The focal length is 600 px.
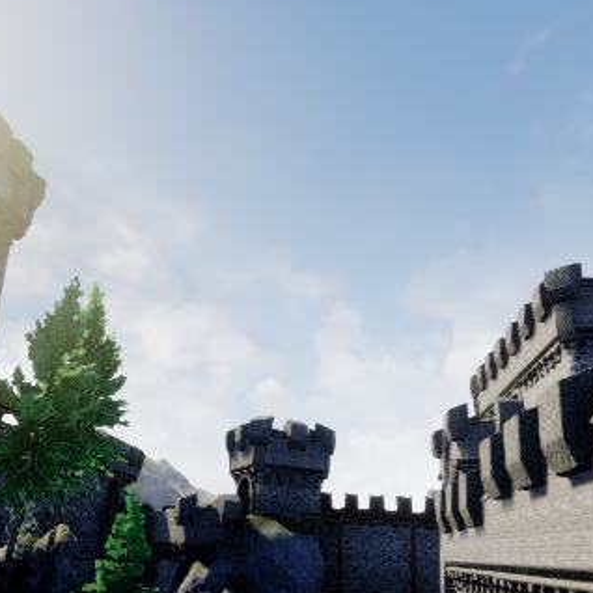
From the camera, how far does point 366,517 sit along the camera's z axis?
144 feet

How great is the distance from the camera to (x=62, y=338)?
24.8 m

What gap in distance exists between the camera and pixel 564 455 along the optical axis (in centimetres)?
1233

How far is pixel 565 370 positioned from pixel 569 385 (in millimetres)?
21778

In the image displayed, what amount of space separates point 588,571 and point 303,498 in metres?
32.3

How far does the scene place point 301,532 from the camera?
3818 cm

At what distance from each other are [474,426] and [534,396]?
13.8ft

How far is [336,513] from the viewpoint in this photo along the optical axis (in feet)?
145

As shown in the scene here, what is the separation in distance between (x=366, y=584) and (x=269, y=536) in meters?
9.25

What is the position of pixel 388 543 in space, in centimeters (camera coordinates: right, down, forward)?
(669, 1828, 4209)

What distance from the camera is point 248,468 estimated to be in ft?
139

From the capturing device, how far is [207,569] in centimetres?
3605

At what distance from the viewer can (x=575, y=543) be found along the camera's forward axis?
12.4 metres

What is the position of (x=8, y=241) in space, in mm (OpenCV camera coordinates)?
(-15794, -2805, 32135)

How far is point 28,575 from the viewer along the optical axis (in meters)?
23.6

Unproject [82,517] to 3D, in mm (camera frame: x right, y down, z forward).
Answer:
(-18616, 19318, 48142)
